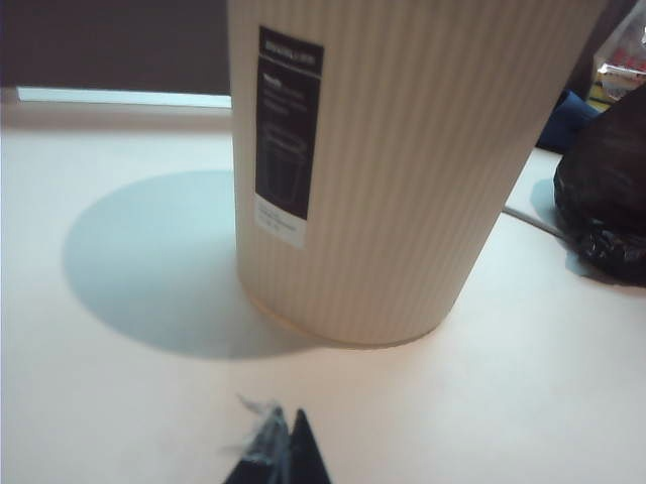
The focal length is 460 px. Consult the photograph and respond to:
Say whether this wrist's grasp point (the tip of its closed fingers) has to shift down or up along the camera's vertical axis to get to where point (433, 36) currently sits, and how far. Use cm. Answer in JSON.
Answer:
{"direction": "up", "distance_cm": 12.8}

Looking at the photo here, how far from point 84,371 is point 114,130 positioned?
383 millimetres

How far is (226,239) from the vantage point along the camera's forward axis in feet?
1.361

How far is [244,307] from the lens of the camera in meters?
0.345

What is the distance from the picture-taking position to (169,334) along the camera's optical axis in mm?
311

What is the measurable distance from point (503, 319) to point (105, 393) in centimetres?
29.9

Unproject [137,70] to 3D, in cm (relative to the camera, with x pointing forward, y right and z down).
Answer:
(62.8, -26.4, -23.7)

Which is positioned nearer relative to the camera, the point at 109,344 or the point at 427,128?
the point at 427,128

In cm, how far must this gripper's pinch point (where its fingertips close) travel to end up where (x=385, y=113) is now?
16.8

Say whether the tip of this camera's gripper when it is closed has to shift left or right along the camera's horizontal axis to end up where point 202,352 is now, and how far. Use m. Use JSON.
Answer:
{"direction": "left", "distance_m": 0.076}

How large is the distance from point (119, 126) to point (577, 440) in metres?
0.581

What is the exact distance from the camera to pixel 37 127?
54.0 cm

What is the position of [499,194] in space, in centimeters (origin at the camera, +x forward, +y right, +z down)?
(28.3, 10.3, -3.0)

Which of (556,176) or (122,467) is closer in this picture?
(122,467)

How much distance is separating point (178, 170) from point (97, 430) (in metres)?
0.321

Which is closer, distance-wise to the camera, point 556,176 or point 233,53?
point 233,53

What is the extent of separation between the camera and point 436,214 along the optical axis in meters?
0.264

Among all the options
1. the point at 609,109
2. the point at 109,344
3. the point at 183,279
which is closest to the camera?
the point at 109,344

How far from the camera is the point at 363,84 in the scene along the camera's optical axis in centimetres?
21.8

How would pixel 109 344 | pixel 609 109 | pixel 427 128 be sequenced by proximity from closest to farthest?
pixel 427 128, pixel 109 344, pixel 609 109

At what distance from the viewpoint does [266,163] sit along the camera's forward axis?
27.1 centimetres

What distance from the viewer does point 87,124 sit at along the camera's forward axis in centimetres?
57.0

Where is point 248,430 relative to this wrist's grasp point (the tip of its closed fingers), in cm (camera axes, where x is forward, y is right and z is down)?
(16.7, -3.8, 6.9)

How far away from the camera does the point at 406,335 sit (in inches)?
13.18

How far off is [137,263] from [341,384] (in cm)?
19.1

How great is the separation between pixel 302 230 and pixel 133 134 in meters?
0.386

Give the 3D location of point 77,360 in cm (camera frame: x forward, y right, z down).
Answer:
(28.2, -15.6, 7.2)
